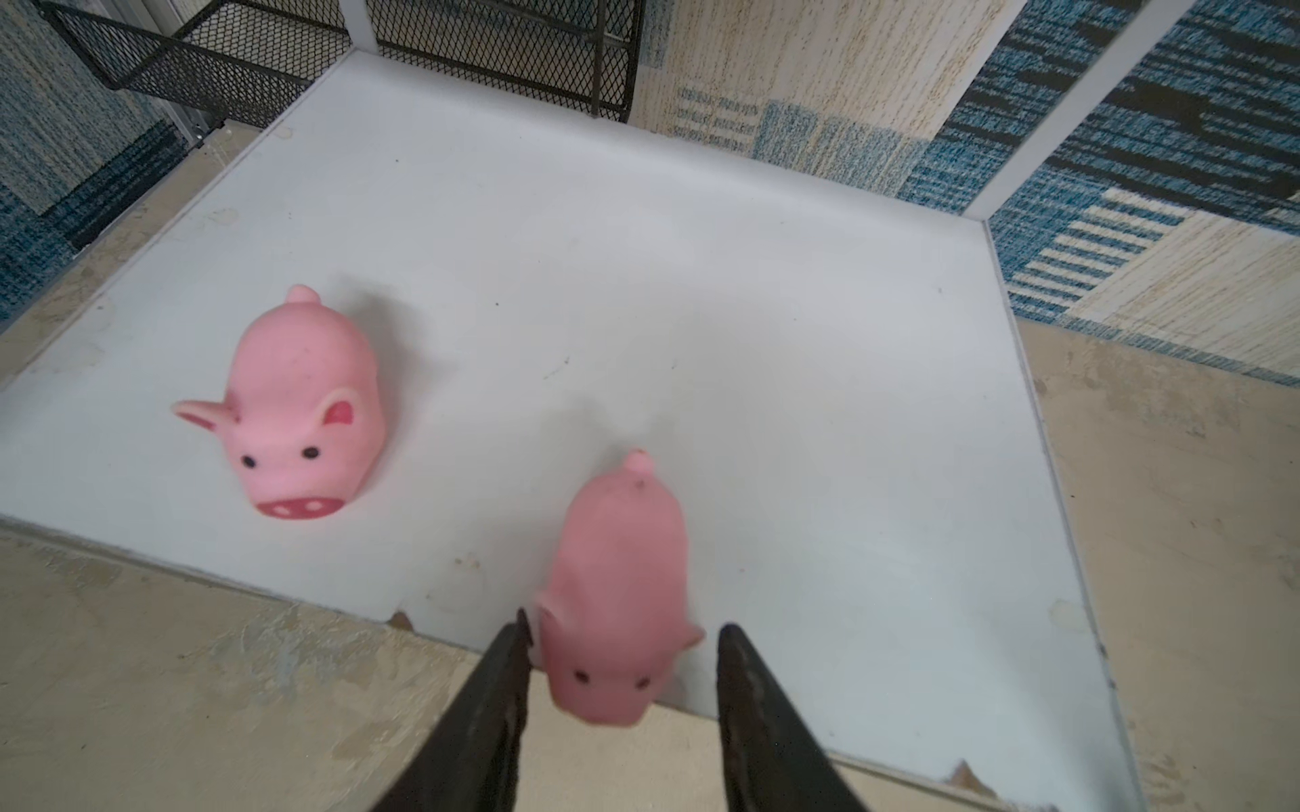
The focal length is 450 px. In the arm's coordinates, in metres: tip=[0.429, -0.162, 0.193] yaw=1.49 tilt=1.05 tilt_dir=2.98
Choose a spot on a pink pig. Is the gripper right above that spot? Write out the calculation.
Pink pig: at (295, 421)
Where the gripper would land: (620, 654)
Error right in the picture ≈ -0.070 m
Error up in the picture ≈ 0.038 m
Picture right, in the arm's axes = (cos(yaw), sin(yaw)) = (cos(1.49), sin(1.49)) = (0.081, 0.997)
Picture up, in the arm's axes = (-sin(yaw), cos(yaw)) = (-0.997, 0.081)
Move = error right × picture right + error up × picture up = -0.070 × (0.081, 0.997) + 0.038 × (-0.997, 0.081) = (-0.044, -0.067) m
Target = tip + move = (0.429, -0.162) + (-0.044, -0.067) = (0.385, -0.229) m
Length of the move = √((-0.044)² + (-0.067)²) = 0.080 m
Lined up (within 0.02 m)? 0.080 ≥ 0.02, so no
